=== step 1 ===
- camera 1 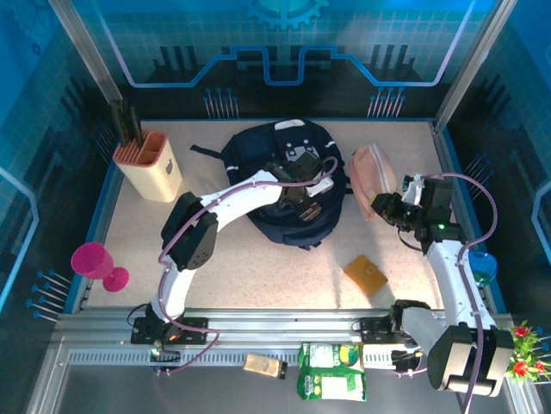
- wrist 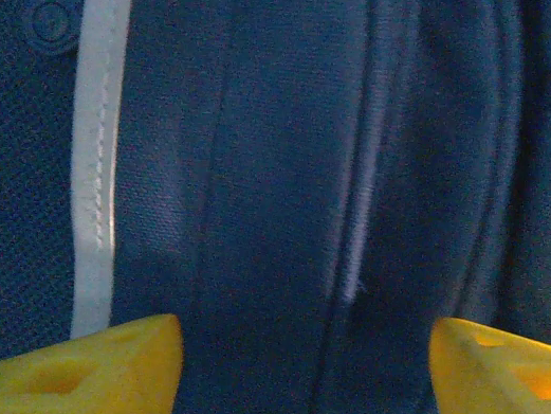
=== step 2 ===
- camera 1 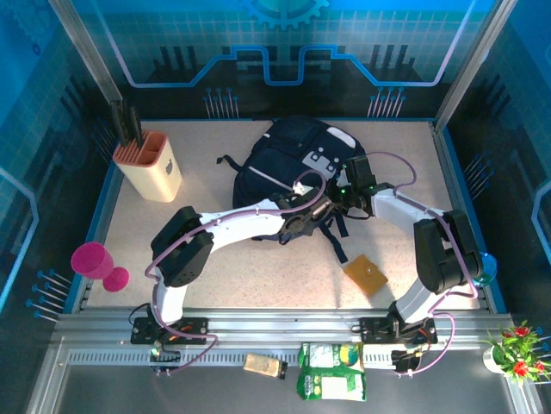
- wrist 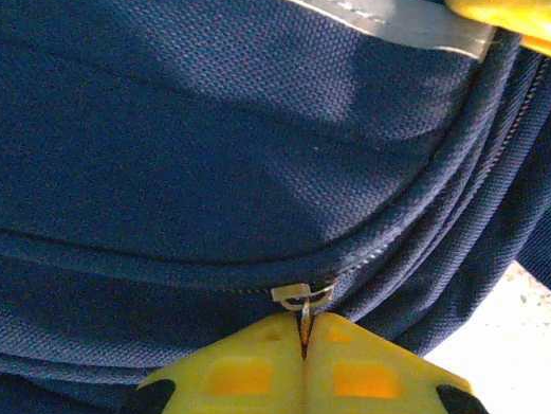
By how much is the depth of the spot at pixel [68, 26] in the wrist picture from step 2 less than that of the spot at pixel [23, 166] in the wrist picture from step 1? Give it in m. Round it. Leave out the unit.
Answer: 0.03
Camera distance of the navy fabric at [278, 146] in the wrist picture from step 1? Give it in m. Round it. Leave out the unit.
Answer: 0.09
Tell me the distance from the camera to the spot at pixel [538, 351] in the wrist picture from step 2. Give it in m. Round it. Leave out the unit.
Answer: 0.15
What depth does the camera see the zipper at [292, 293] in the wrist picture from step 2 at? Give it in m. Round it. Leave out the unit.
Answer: 0.08
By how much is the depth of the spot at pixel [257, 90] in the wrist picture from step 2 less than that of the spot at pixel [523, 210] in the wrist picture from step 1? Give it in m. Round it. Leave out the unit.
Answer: 0.03
